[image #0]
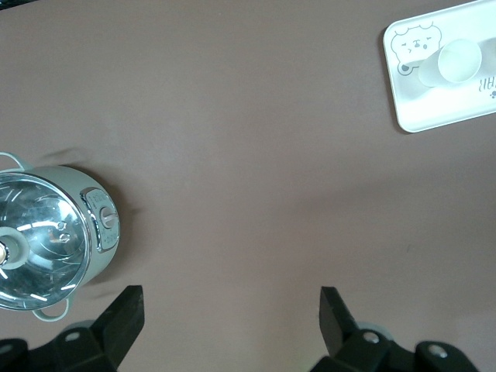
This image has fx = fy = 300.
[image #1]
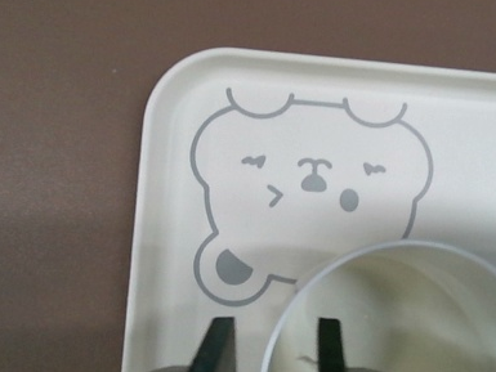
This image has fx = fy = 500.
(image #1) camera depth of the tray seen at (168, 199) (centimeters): 20.8
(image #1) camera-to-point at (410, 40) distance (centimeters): 21.7
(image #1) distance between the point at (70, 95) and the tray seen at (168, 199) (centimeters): 6.0
